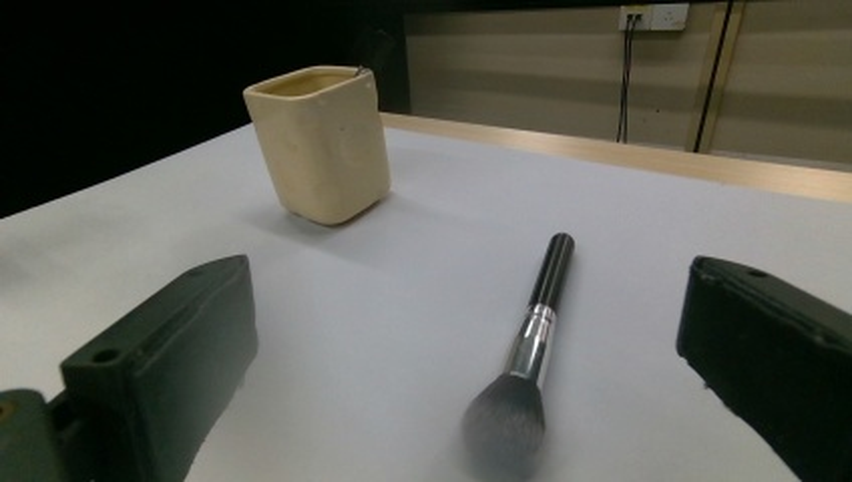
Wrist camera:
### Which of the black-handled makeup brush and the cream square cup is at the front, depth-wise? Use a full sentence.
Between the black-handled makeup brush and the cream square cup, the lens is nearest to the black-handled makeup brush.

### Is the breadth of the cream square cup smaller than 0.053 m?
no

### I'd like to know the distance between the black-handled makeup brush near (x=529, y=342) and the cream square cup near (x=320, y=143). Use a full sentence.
The direct distance between the black-handled makeup brush and the cream square cup works out to 0.20 m.

